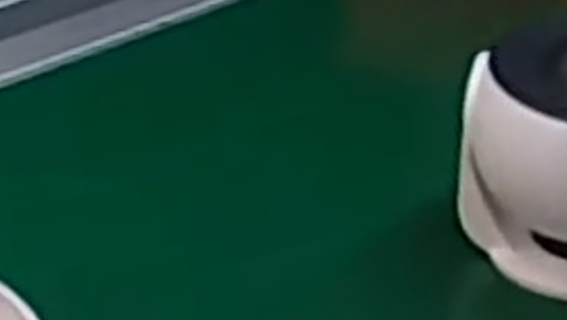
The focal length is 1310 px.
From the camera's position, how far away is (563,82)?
23.44 inches

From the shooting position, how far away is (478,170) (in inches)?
24.60

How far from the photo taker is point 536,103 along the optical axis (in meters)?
0.573

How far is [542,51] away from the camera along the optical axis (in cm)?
60.4
